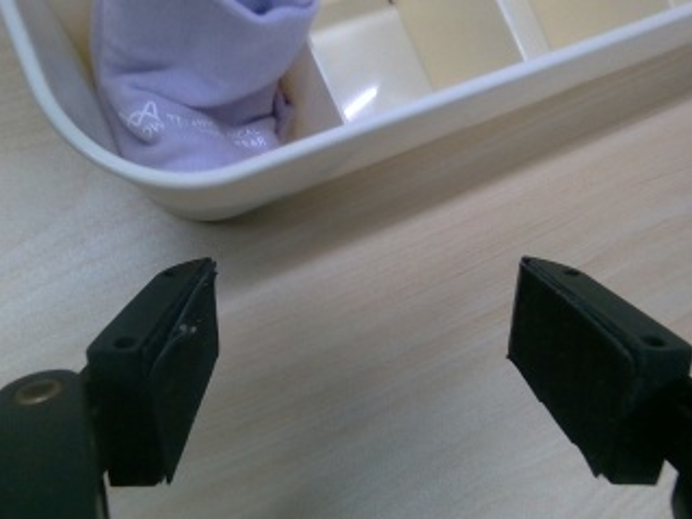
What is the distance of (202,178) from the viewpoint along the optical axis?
3.19 inches

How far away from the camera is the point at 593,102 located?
0.20 meters

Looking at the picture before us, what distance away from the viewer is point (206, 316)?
0.302ft

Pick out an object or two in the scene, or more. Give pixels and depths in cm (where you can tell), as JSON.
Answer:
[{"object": "tray wall", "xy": [316, 163]}, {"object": "sock", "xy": [187, 74], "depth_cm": 12.3}]

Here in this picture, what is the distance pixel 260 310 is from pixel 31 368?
7.3 cm

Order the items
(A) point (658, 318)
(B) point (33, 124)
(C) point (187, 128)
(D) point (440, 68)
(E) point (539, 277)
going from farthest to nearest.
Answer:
(A) point (658, 318) > (D) point (440, 68) > (B) point (33, 124) > (C) point (187, 128) > (E) point (539, 277)

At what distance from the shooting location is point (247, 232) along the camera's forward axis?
16.0 centimetres

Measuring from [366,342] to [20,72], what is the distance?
14.5 cm

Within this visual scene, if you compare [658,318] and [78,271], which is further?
[658,318]

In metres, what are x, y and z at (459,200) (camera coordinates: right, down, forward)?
(0.043, -0.023, 0.182)

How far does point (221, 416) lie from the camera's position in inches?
6.02

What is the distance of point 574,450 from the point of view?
0.19 m

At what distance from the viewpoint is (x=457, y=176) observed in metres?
0.18

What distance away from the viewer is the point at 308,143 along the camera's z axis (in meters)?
0.09

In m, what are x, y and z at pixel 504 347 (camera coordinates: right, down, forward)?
(0.060, 0.033, 0.182)

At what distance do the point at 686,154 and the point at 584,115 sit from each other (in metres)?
0.05

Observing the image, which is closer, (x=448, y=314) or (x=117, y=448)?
(x=117, y=448)

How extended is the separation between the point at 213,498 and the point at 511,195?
15.4 centimetres
